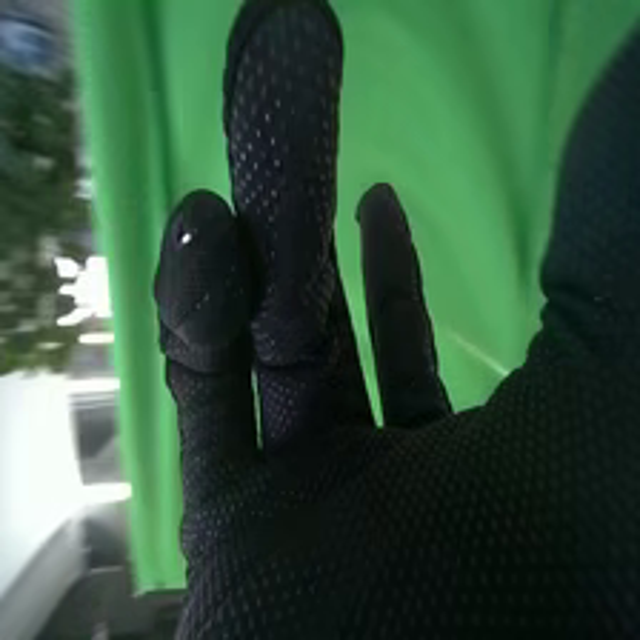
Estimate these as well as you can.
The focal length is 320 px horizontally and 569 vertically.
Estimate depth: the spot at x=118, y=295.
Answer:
110.7 centimetres
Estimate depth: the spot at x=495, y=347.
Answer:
108.4 centimetres
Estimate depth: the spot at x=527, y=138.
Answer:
96.6 centimetres
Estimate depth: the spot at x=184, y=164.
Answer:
112.3 centimetres
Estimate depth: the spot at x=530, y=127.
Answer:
95.6 centimetres
